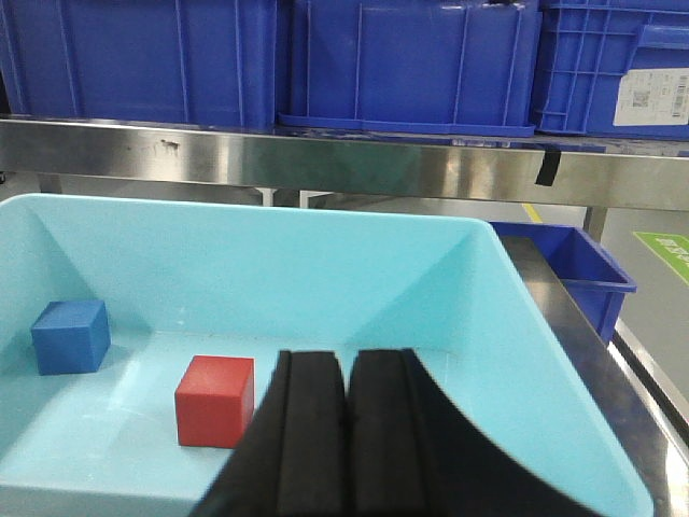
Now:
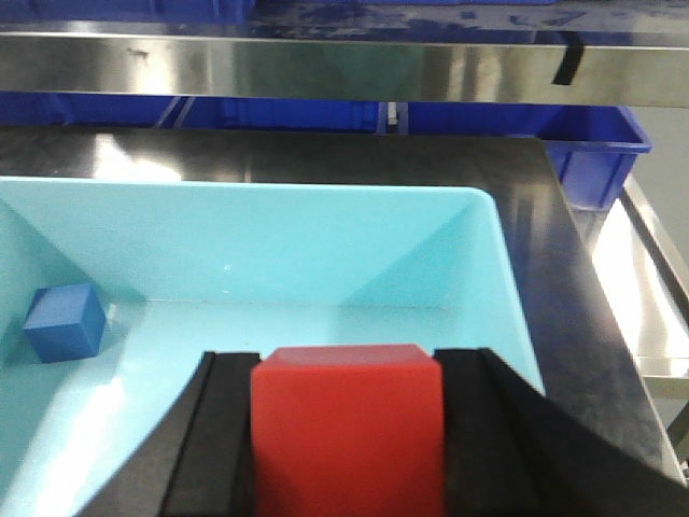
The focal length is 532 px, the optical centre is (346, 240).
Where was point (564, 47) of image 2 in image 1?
[543, 152]
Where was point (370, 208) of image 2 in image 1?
[377, 234]
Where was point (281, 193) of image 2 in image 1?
[296, 216]
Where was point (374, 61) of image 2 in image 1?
[377, 158]
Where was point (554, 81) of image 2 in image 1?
[537, 181]
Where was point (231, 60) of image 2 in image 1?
[253, 154]
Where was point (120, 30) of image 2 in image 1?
[156, 126]
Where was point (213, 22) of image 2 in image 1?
[239, 127]
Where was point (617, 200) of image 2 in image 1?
[611, 343]
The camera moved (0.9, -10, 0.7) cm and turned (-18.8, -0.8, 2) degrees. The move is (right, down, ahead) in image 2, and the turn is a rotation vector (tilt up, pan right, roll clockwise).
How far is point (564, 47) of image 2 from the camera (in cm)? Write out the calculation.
Match in image 1: (543, 152)
Lens distortion: small
With the camera's turn undone = (543, 152) rotated by (18.8, 0.8, -2) degrees = (569, -55)
Parallax in y = -55 - 47 = -102 px
Pixels from centre = -55 - 240 = -295 px
Depth = (focal length * move down - pixels from centre * move ahead) / parallax = (532 * (-10) - (-295) * 0.7) / (-102) = (-5320 - (-206.5)) / (-102) = -5113.5 / (-102) = 50.1 cm
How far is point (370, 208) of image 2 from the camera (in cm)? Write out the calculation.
Match in image 1: (377, 234)
Lens distortion: small
With the camera's turn undone = (377, 234) rotated by (18.8, 0.8, -2) degrees = (383, 51)
Parallax in y = 51 - 208 = -157 px
Pixels from centre = 51 - 240 = -189 px
Depth = (focal length * move down - pixels from centre * move ahead) / parallax = (532 * (-10) - (-189) * 0.7) / (-157) = (-5320 - (-132.3)) / (-157) = -5187.7 / (-157) = 33.0 cm
